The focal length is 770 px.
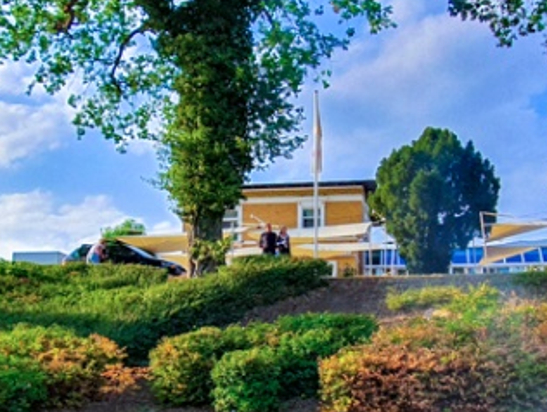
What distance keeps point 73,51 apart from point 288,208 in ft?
79.0

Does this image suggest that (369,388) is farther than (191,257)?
No

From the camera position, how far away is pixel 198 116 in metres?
18.6

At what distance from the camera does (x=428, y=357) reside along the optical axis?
10.9m

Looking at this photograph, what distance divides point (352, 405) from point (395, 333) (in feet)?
5.83

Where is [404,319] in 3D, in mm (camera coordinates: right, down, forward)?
(2299, 2028, 13719)

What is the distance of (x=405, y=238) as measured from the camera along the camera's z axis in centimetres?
3407

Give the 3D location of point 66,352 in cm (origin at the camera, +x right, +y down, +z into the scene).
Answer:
(-351, 247, 1269)

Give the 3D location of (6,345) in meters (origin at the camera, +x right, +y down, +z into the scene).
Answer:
(-4.71, 2.44, 13.14)

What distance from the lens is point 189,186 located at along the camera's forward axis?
18664mm

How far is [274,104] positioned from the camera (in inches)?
784

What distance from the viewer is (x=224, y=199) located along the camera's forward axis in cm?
1885

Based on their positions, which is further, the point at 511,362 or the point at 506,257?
the point at 506,257

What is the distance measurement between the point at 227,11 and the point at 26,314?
856cm

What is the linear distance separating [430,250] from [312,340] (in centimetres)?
2228

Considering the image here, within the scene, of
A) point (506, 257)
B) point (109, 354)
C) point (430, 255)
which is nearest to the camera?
point (109, 354)

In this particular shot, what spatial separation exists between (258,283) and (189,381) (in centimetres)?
491

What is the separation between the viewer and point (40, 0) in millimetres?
20781

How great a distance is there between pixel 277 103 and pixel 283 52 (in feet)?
6.85

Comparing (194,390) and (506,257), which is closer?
(194,390)

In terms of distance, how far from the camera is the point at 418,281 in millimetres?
17482

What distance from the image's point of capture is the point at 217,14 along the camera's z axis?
1895 cm

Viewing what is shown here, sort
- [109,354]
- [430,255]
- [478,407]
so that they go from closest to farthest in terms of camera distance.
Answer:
[478,407] → [109,354] → [430,255]
